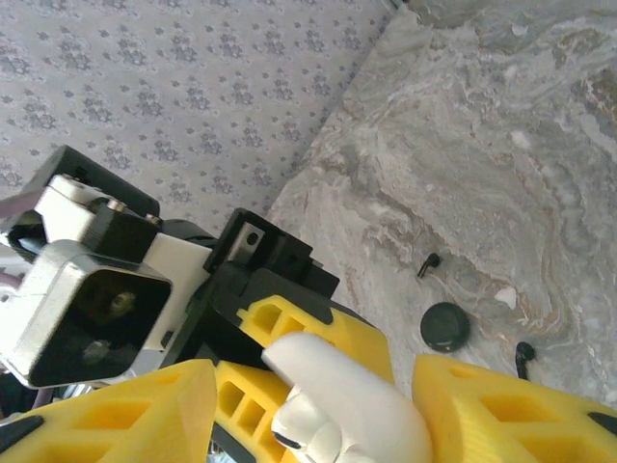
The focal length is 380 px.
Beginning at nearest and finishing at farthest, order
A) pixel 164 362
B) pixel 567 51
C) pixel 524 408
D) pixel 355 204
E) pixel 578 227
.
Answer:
pixel 524 408, pixel 164 362, pixel 578 227, pixel 567 51, pixel 355 204

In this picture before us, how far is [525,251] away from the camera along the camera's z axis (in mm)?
352

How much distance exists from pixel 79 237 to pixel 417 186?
0.436 meters

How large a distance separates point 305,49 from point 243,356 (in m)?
0.735

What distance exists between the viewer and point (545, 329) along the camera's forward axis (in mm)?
311

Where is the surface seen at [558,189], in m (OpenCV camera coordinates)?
(0.236, -0.040, 0.354)

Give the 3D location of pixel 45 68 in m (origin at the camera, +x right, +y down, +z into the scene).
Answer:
(-0.425, -0.264, 0.599)

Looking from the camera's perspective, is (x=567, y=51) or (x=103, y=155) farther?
(x=103, y=155)

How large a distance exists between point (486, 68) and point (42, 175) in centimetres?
51.8

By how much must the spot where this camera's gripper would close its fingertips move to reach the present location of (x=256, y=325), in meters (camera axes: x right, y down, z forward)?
(-0.021, 0.000, 0.050)

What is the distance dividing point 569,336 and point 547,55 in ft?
1.068

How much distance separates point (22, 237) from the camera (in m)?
0.150

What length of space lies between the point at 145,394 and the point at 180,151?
721mm

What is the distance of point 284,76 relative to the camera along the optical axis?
0.765 meters

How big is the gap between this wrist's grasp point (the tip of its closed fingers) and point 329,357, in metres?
0.006

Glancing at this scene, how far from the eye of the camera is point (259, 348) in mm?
167

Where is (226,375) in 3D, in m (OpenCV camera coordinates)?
(-0.032, 0.054, 0.142)

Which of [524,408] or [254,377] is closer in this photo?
[524,408]

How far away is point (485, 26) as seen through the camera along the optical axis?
0.536 metres

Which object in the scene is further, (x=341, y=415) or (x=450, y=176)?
(x=450, y=176)

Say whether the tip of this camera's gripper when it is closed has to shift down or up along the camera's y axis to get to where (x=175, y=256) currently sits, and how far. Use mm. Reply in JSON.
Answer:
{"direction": "up", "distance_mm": 25}

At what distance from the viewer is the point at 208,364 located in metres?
0.089

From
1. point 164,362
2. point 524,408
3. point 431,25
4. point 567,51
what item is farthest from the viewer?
point 431,25

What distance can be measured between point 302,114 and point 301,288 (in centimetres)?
71.8

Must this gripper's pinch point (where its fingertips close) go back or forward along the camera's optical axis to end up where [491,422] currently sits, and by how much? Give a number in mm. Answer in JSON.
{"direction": "back", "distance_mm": 33}

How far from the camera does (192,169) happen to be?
2.469 feet

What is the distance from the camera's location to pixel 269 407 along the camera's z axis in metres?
0.131
